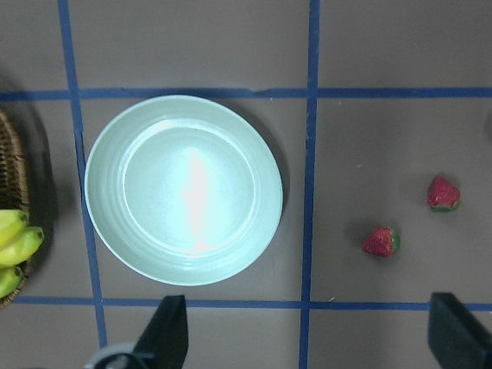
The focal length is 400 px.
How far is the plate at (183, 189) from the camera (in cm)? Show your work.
True size ≈ 19.8 cm
Opposite edges: (85, 190), (281, 190)
Size in the image = 281 - 85 = 196 px
Depth = focal length · true size / size in the image = 400 · 19.8 / 196 = 40.4 cm
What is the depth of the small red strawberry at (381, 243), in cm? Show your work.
True size ≈ 3.2 cm
Opposite edges: (373, 254), (394, 230)
Size in the image = √((394 - 373)² + (254 - 230)²) = 32 px
Depth = focal length · true size / size in the image = 400 · 3.2 / 32 = 40.0 cm
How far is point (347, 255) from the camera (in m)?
0.447
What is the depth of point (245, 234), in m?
0.429
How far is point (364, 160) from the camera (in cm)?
41.7
